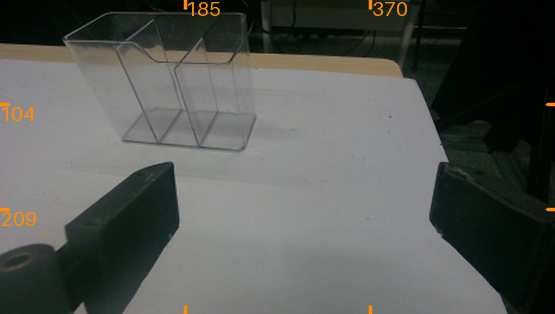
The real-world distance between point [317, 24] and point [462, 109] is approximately 33.8 in.
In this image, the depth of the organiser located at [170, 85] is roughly 9.0 in.
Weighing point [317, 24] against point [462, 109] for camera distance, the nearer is point [462, 109].
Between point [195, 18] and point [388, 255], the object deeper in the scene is point [195, 18].
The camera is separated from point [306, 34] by 79.0 in.
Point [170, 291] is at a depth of 6.9 in.
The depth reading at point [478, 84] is 42.6 in.
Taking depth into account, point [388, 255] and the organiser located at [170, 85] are 8.1 in apart.
